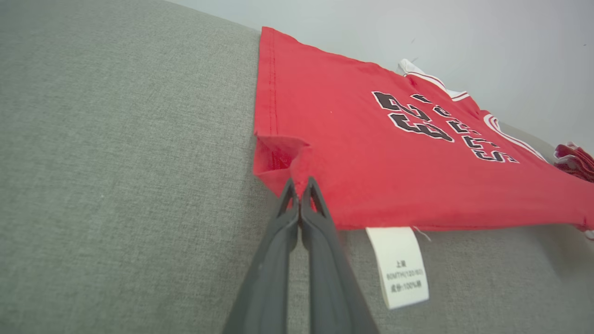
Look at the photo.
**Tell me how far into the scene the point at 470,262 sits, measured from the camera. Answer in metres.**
0.161 m

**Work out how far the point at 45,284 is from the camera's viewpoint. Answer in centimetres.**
8.8 cm

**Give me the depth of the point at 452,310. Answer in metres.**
0.137 m

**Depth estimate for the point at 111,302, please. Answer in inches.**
3.6 in

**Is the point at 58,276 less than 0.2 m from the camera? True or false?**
true

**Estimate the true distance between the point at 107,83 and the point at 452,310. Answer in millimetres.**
278 mm

